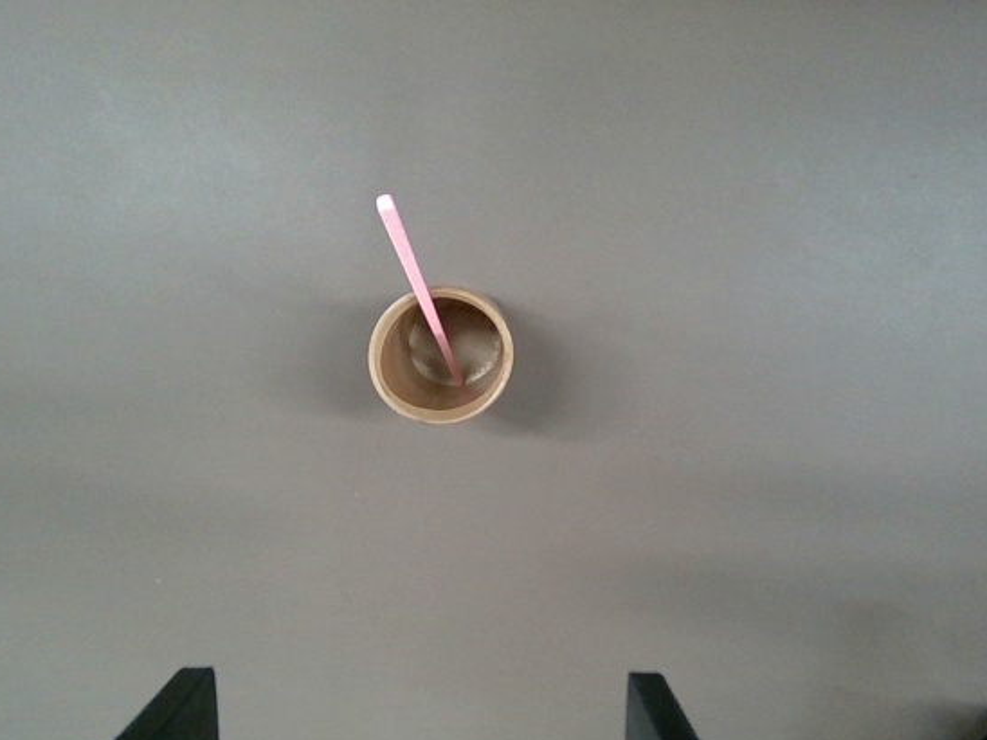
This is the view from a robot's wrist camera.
[INFO] up-down alignment to the pale-pink chopstick, tool frame (centimeters; count up as positive): 14.2
[INFO] L/R of the pale-pink chopstick w.r.t. gripper: left
